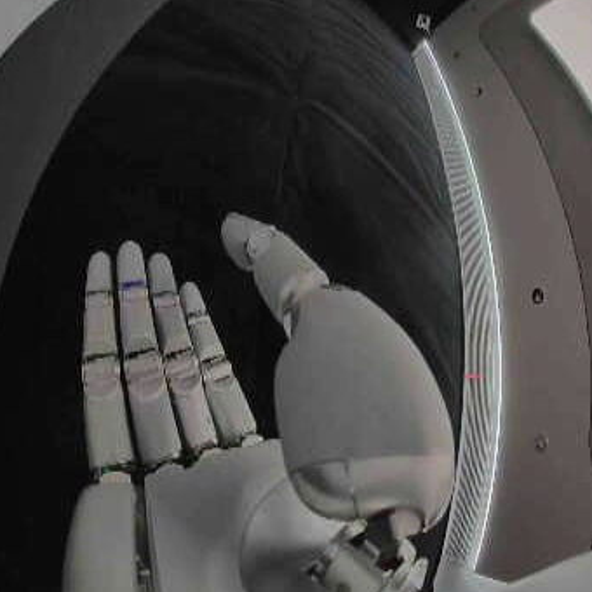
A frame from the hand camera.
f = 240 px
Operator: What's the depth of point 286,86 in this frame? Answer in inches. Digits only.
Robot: 31.8
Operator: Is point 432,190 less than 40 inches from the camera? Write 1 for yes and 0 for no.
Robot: 0
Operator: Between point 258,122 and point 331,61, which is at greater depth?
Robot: point 331,61
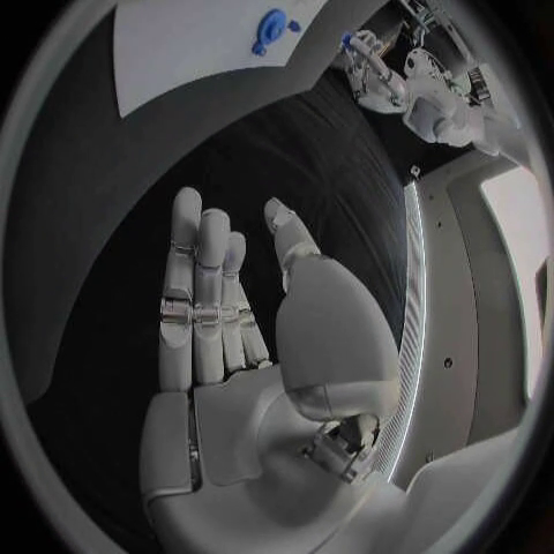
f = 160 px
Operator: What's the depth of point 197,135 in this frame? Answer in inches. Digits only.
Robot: 9.6
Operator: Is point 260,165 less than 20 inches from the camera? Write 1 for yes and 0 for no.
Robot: 0
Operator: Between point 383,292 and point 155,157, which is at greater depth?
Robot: point 383,292
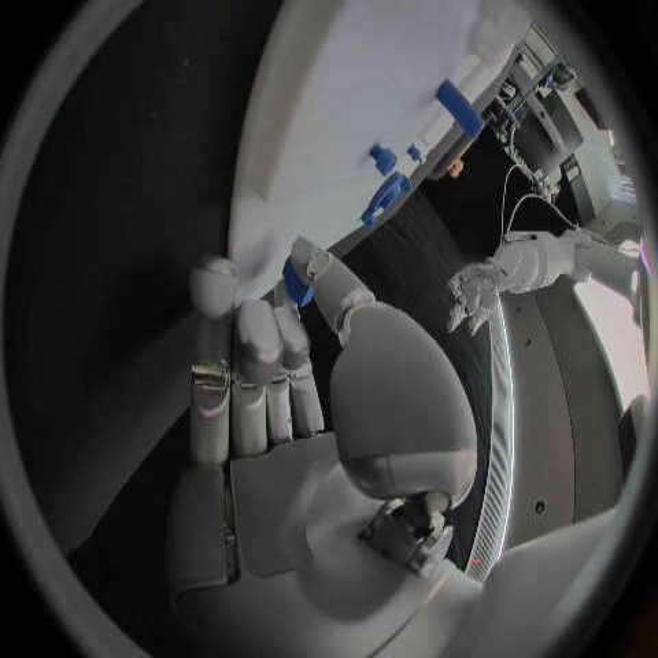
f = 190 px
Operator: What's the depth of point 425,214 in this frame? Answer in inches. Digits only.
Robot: 70.2
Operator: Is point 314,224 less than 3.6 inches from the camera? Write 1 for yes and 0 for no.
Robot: 0
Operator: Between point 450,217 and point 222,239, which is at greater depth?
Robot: point 450,217
